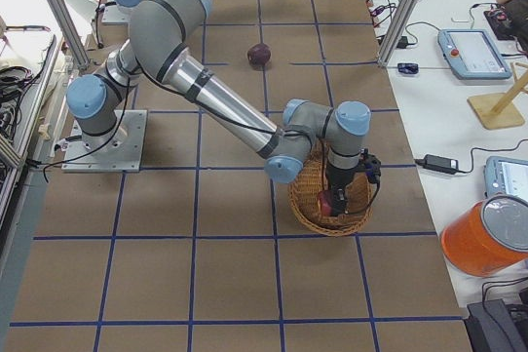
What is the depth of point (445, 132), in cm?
134.8
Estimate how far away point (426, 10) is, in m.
1.708
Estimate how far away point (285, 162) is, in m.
0.764
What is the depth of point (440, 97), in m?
1.440
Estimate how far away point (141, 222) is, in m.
1.089
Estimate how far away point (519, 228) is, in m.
0.930
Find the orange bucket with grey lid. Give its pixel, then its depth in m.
(494, 234), 0.920 m
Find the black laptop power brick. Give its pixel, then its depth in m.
(445, 165), 1.248 m
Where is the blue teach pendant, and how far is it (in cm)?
(471, 54), 151.4 cm
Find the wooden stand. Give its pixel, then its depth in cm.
(494, 110), 137.4 cm
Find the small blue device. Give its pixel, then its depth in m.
(402, 67), 1.495 m
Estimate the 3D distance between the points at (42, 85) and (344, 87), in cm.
187.6
